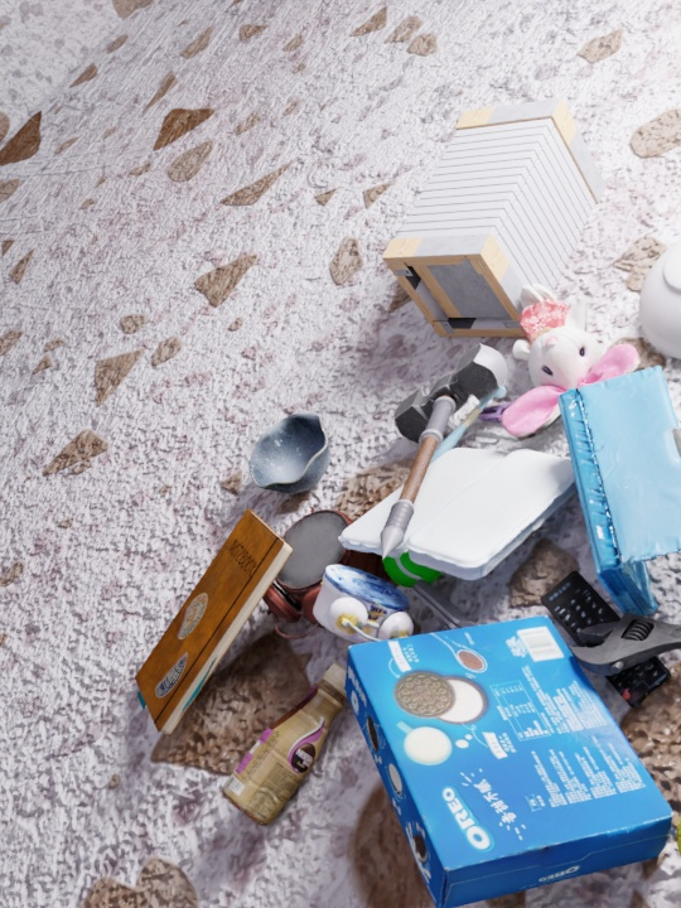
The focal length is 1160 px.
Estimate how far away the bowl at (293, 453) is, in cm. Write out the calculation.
Edges: (293, 413), (293, 494)
Real span parallel to the image plane ≈ 9.7 cm
Apparent span = 494 - 413 = 81 px
Depth = focal length × real span / apparent span = 1160 × 9.7 / 81 = 138.9 cm
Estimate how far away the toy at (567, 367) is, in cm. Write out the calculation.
Edges: (530, 285), (530, 435)
Real span parallel to the image plane ≈ 16.3 cm
Apparent span = 435 - 285 = 150 px
Depth = focal length × real span / apparent span = 1160 × 16.3 / 150 = 126.1 cm
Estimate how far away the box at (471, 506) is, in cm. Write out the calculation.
Edges: (341, 543), (570, 463)
Real span parallel to the image plane ≈ 24.6 cm
Apparent span = √((570 - 341)² + (543 - 463)²) = 243 px
Depth = focal length × real span / apparent span = 1160 × 24.6 / 243 = 117.4 cm
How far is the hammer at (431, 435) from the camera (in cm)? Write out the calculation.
Edges: (508, 363), (380, 555)
Real span parallel to the image plane ≈ 23.7 cm
Apparent span = √((508 - 380)² + (555 - 363)²) = 231 px
Depth = focal length × real span / apparent span = 1160 × 23.7 / 231 = 119.0 cm
